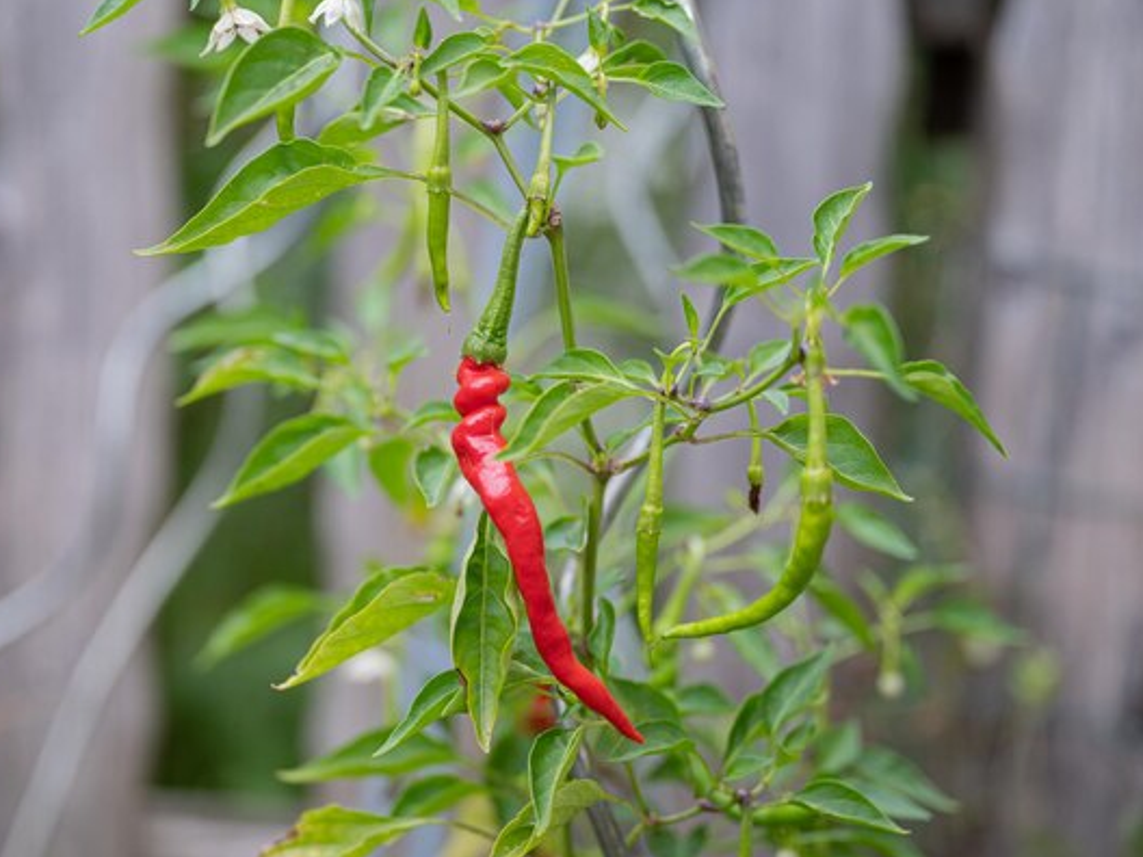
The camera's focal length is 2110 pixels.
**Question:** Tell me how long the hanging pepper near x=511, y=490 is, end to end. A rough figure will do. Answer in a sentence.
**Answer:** The actual length of the hanging pepper near x=511, y=490 is close to 0.14 m.

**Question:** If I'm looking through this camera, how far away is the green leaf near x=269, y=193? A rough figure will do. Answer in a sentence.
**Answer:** The z-distance from the camera to the green leaf near x=269, y=193 is 0.52 m.

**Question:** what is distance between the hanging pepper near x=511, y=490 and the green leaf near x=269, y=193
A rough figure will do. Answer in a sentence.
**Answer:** The straight-line distance between the hanging pepper near x=511, y=490 and the green leaf near x=269, y=193 is 0.10 m.

